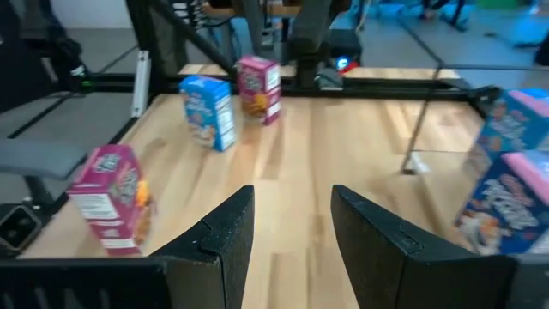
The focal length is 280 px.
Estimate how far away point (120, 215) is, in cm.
30.1
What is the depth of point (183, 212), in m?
0.40
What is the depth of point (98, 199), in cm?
27.9
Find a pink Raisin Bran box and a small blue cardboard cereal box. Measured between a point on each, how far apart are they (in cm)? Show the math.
Pink Raisin Bran box: at (109, 194), depth ≈ 28.0 cm
Small blue cardboard cereal box: at (204, 90), depth ≈ 43.8 cm
Offset across the image ≈ 15.1 cm
Depth offset = 43.8 - 28.0 = 15.8 cm
Distance = √(offset across the image² + depth offset²) = √(15.1² + 15.8²) = 21.9 cm
